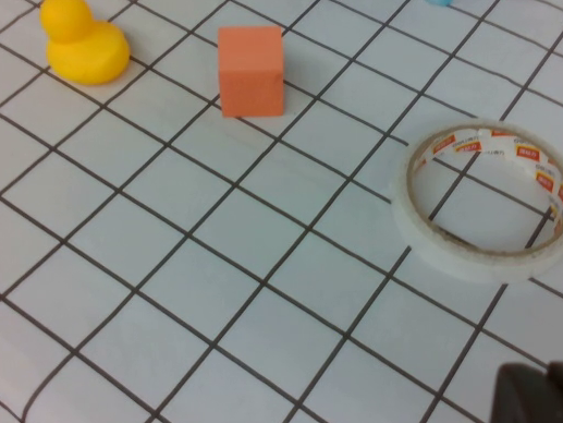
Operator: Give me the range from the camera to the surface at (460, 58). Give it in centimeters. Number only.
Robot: 43.0
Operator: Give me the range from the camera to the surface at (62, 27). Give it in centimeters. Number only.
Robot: 38.4
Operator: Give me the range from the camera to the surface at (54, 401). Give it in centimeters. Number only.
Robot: 29.8
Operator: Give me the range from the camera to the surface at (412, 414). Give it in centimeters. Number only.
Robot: 29.9
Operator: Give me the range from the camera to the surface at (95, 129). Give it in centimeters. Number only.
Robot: 38.7
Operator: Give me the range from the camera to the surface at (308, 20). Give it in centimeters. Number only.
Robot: 44.7
